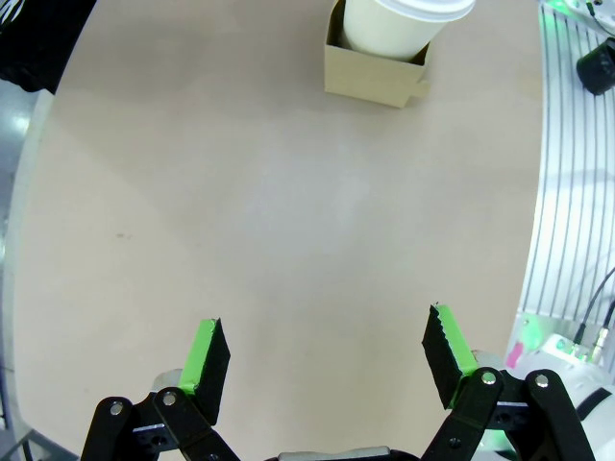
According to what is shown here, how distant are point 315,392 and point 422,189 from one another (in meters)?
0.232

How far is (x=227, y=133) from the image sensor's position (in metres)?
0.341

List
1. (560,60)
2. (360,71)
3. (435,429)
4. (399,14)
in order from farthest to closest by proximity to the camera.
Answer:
1. (560,60)
2. (435,429)
3. (360,71)
4. (399,14)

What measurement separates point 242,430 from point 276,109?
345 mm

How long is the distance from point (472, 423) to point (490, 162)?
1.052ft

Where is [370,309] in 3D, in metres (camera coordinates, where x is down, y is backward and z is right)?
(0.073, -0.333, 0.062)

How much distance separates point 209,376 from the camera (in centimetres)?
11.3

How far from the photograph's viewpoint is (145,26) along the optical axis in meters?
0.348

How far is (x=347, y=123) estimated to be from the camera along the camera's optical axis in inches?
13.21

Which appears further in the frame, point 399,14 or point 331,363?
point 331,363

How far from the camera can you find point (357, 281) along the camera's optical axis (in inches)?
13.13

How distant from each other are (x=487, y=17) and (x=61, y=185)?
0.563 metres

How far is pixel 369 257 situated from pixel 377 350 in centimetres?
9.4

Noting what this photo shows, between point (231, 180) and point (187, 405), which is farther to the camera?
point (231, 180)

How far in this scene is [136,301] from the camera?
34.3 cm

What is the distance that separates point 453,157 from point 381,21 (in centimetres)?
18.0

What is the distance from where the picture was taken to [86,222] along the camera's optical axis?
0.348 metres

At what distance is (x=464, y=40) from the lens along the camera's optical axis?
331 millimetres

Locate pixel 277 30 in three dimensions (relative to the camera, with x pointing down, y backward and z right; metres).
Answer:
(-0.228, -0.340, -0.034)

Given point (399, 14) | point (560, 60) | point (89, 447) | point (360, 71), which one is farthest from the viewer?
point (560, 60)

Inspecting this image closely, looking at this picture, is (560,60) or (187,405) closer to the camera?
(187,405)

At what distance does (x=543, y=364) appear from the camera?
415 millimetres

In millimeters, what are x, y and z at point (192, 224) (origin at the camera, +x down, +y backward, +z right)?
(-11, -342, -117)
